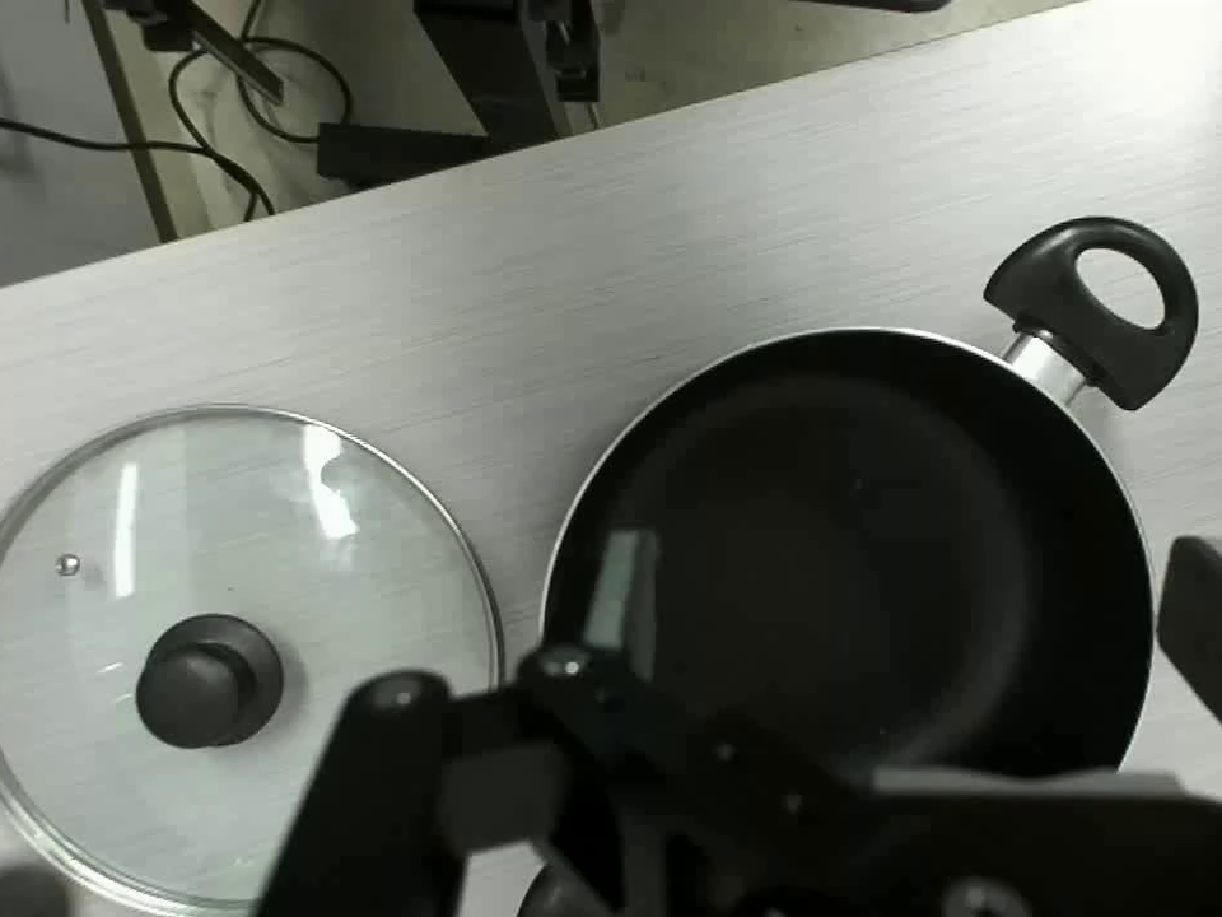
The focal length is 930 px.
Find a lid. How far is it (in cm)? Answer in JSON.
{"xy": [232, 651], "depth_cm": 40.2}
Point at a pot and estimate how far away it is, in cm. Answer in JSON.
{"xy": [830, 511], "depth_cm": 45.4}
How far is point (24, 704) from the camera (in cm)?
44.6
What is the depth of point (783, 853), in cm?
8.0
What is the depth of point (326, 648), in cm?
45.5
